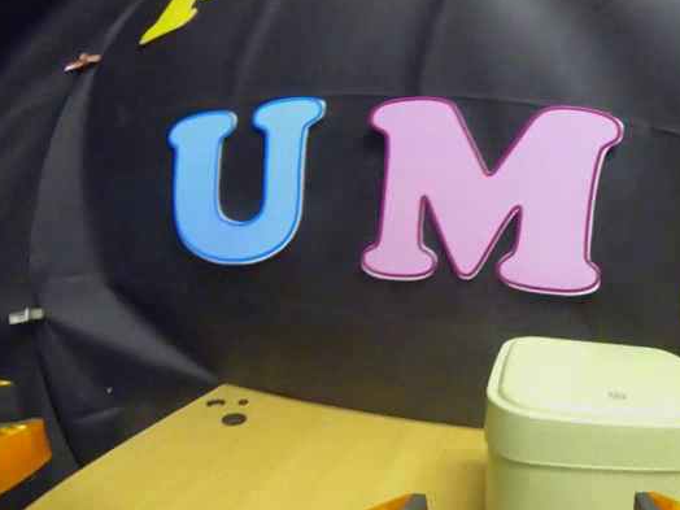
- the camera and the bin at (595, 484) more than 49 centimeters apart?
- No
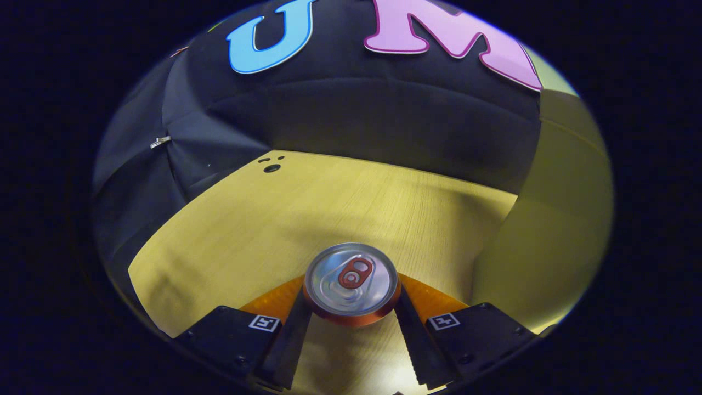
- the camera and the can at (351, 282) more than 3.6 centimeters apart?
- Yes
